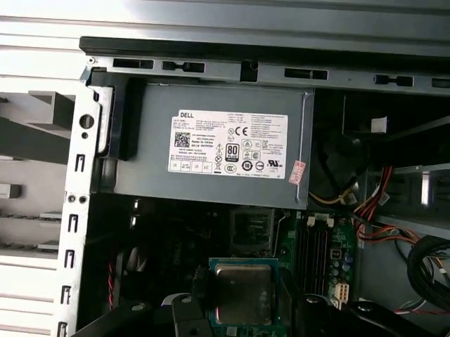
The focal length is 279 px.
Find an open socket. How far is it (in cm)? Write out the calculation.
Position in the image: (251, 228)
Endpoints: (230, 232), (272, 232)
Size in the image = 272 - 230 = 42 px
Actual size ≈ 4.8 cm
Depth = focal length * actual size / size in the image = 279 * 4.8 / 42 = 31.9 cm
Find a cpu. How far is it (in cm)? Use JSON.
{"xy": [242, 291], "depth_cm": 14.5}
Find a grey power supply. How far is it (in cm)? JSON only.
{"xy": [211, 139], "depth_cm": 18.6}
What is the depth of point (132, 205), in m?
0.292
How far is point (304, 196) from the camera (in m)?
0.181
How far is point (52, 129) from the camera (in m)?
0.338
